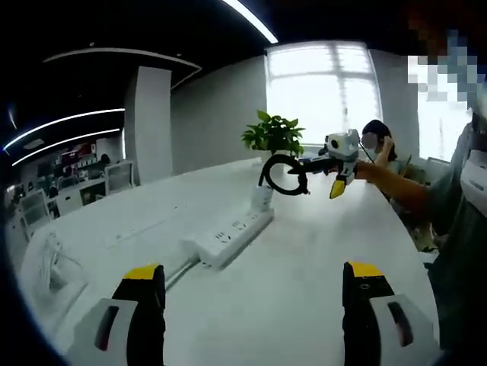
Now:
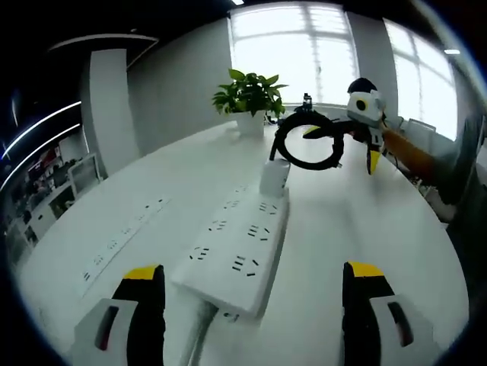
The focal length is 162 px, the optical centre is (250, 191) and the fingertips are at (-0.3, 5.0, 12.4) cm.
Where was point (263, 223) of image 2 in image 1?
[244, 222]
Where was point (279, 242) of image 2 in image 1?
[252, 236]
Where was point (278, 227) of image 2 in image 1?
[252, 226]
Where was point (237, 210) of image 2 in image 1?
[231, 213]
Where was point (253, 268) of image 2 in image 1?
[226, 239]
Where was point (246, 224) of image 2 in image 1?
[233, 220]
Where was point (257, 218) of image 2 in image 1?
[241, 218]
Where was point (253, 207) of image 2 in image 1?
[242, 213]
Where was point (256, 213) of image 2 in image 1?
[242, 216]
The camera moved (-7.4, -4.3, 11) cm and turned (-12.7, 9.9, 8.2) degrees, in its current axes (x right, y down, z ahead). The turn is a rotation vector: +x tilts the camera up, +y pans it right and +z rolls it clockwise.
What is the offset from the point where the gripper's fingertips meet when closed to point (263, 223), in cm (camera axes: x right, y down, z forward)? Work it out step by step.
In image 1: (244, 222)
Lens distortion: small
Without the rotation = (244, 222) rotated by (12.7, -9.9, -8.2) degrees = (218, 189)
Disparity in x = 218 - 263 = -45 px
Pixels from centre = 218 - 250 = -32 px
Depth = (focal length * move right - pixels from centre * move ahead) / disparity = (162 * (-7.4) - (-32) * 11) / (-45) = (-1198.8 - (-352)) / (-45) = -846.8 / (-45) = 18.8 cm
Right of the camera = (x - centre x) * depth / focal length = (263 - 250) * 18.8 / 162 = 1.5 cm
Down from the camera = (y - centre y) * depth / focal length = (223 - 191) * 18.8 / 162 = 3.7 cm
Offset = (right, down, depth) - fingertips = (1.5, 3.7, 18.8) - (-0.3, 5.0, 12.4) = (1.8, -1.3, 6.4) cm
If I closed now, would that point be between the fingertips? no
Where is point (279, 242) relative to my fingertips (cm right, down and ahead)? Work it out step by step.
In image 1: (252, 236)
Lens distortion: small
Without the rotation = (252, 236) rotated by (12.7, -9.9, -8.2) degrees = (228, 201)
Disparity in x = 228 - 279 = -51 px
Pixels from centre = 228 - 250 = -22 px
Depth = (focal length * move right - pixels from centre * move ahead) / disparity = (162 * (-7.4) - (-22) * 11) / (-51) = (-1198.8 - (-242)) / (-51) = -956.8 / (-51) = 18.8 cm
Right of the camera ~ 3.6 cm
Down from the camera ~ 6.3 cm
Offset = (right, down, depth) - fingertips = (3.6, 6.3, 18.8) - (-0.3, 5.0, 12.4) = (3.9, 1.3, 6.4) cm
If I closed now, would that point be between the fingertips? no
